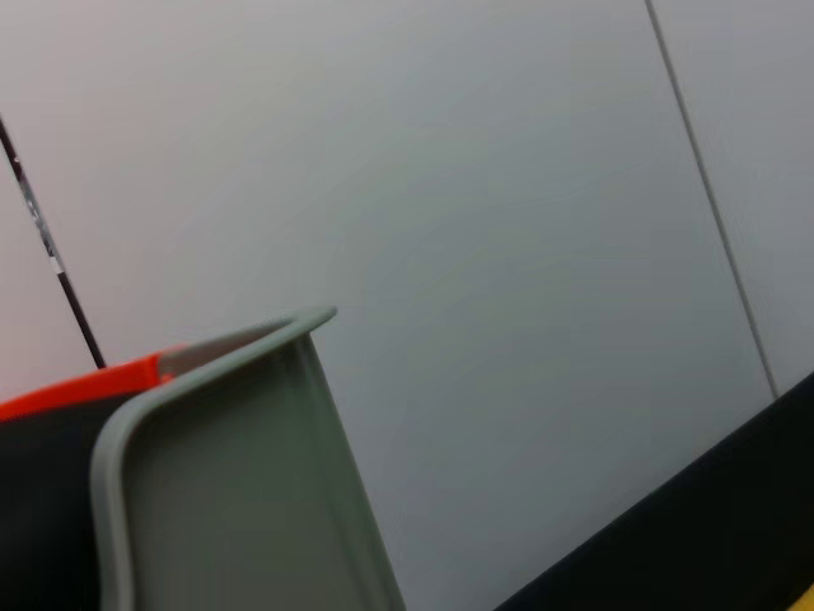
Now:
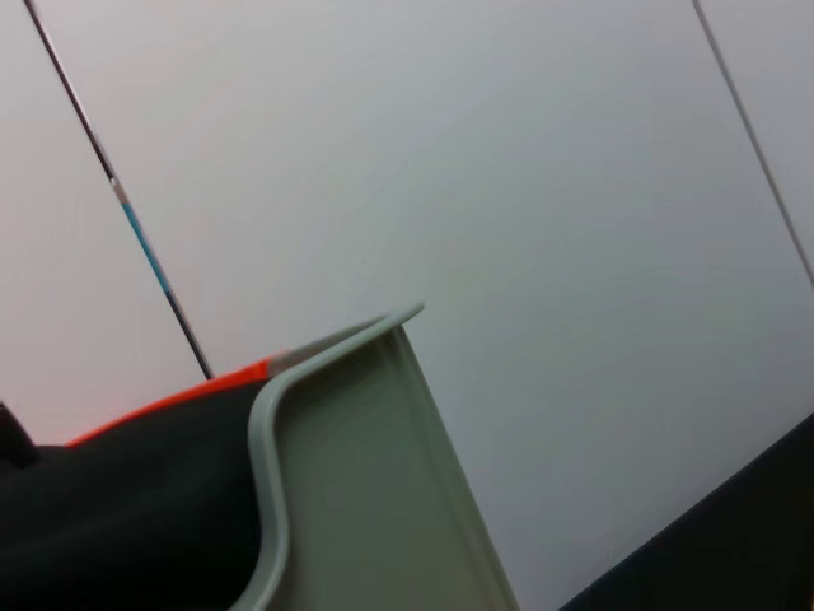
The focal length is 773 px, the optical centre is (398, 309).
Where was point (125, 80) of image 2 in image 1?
[24, 31]
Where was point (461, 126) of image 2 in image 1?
[398, 114]
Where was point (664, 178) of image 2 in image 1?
[604, 186]
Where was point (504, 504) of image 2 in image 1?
[418, 518]
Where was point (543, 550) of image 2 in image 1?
[456, 567]
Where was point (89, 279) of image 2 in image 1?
out of view
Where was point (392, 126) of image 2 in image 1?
[324, 107]
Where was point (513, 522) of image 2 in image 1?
[426, 537]
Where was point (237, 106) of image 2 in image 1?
[151, 70]
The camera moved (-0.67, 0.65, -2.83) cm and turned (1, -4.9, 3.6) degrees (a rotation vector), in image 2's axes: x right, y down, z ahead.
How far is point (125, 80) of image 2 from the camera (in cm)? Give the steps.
Match in image 1: (24, 31)
Lens distortion: small
Corrected for the turn = (24, 31) rotated by (-1, 4.9, -3.6) degrees = (89, 77)
Shift in x = 89 - 125 = -36 px
Pixels from centre = 89 - 398 = -309 px
Depth = (focal length * move right - pixels from centre * move ahead) / shift = (773 * (-0.67) - (-309) * (-2.83)) / (-36) = (-517.91 - 874.47) / (-36) = -1392.38 / (-36) = 38.7 cm
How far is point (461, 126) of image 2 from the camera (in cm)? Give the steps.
Match in image 1: (398, 114)
Lens distortion: small
Corrected for the turn = (398, 114) rotated by (-1, 4.9, -3.6) degrees = (452, 126)
Shift in x = 452 - 461 = -9 px, too small to triangulate
Estimated depth ~ 44.5 cm
